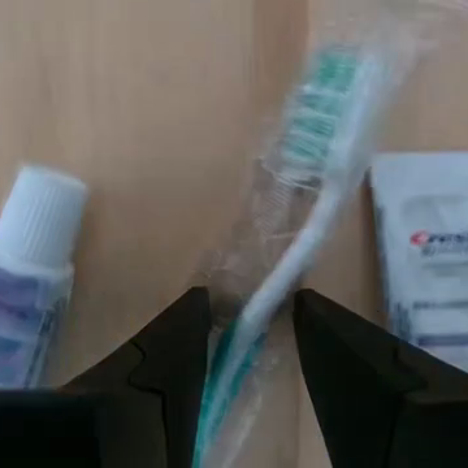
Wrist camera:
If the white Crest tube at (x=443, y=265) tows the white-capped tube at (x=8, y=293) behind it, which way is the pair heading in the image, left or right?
right
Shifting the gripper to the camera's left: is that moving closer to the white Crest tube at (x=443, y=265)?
no
